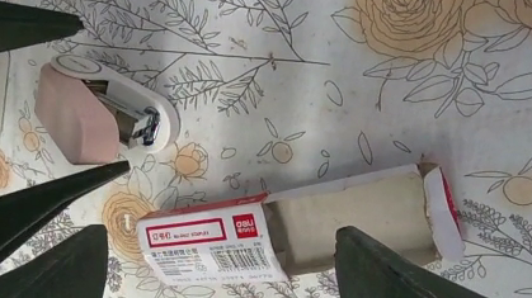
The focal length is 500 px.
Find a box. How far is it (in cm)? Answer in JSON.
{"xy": [264, 237], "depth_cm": 20.2}
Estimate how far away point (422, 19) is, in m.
0.17
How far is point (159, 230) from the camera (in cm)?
22.9
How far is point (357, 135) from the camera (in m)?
0.19
